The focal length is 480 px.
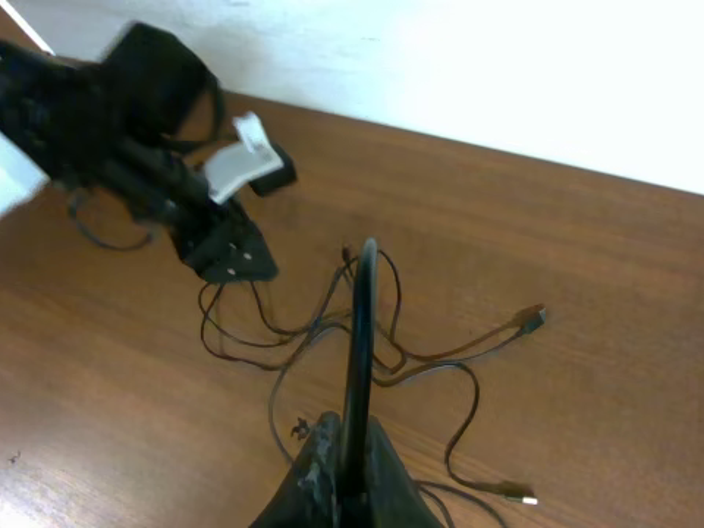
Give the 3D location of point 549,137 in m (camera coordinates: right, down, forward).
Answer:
(0.246, -0.158, 0.591)

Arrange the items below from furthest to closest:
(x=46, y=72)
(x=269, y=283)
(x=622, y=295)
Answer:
(x=269, y=283) > (x=622, y=295) > (x=46, y=72)

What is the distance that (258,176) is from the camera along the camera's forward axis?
17.54 inches

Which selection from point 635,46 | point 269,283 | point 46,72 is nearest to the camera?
point 46,72

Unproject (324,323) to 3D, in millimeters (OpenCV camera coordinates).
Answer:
(-33, 73, 584)

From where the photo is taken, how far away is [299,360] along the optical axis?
0.571 meters

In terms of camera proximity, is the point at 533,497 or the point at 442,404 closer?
the point at 533,497

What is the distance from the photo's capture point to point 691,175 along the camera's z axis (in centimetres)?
55.0

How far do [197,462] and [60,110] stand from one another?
1.345 feet

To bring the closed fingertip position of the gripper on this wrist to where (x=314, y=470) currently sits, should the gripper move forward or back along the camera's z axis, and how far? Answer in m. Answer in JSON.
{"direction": "back", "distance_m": 0.027}

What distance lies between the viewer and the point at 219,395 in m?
0.570

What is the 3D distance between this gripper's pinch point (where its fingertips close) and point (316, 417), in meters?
0.467

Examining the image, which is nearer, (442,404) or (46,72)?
(46,72)

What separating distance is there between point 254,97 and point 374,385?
506mm

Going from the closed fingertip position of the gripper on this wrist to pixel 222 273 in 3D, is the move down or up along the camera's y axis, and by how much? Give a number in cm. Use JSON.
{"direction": "up", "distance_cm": 2.6}

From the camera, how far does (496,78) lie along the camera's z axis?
54.5 cm

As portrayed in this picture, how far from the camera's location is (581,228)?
22.80 inches

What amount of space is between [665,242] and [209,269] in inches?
20.17

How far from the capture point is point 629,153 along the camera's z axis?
1.835 feet

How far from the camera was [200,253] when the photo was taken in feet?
1.356

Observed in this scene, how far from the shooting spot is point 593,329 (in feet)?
1.727

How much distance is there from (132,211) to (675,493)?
1.817ft

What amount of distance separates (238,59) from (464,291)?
1.559 ft

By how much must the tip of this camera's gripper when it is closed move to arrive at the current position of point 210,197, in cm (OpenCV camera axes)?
(-12.6, -9.4, 32.9)

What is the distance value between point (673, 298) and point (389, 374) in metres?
0.329

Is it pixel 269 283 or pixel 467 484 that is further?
pixel 269 283

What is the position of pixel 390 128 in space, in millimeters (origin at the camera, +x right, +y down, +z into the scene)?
(57, -199, 698)
